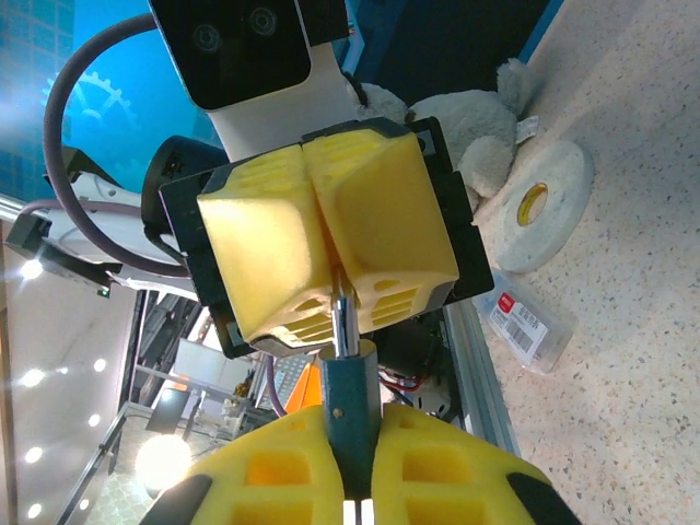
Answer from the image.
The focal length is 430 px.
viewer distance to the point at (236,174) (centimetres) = 10.6
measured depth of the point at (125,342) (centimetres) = 445.8
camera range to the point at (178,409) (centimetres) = 341.0
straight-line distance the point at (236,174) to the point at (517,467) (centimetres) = 8.7
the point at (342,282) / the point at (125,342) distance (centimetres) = 504.8
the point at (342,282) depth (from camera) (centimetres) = 7.3
